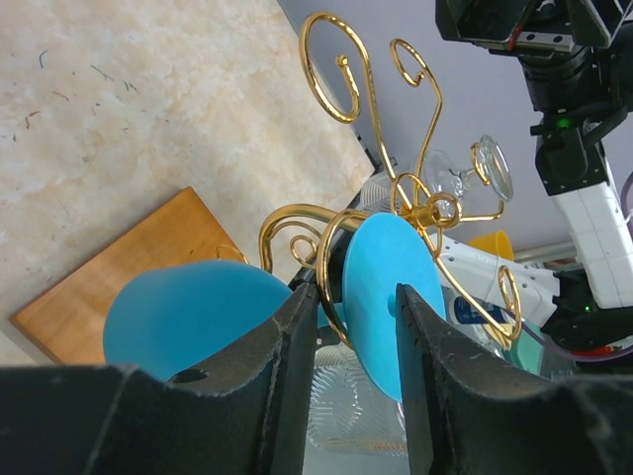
Would you say point (87, 258) is behind point (283, 267), depth-wise, from the camera's view?
A. No B. Yes
A
Point (516, 270) closer than 1000 mm to the lens?
A. No B. Yes
B
What depth would a depth sensor at the camera report for point (42, 77)?
A. 276 mm B. 431 mm
B
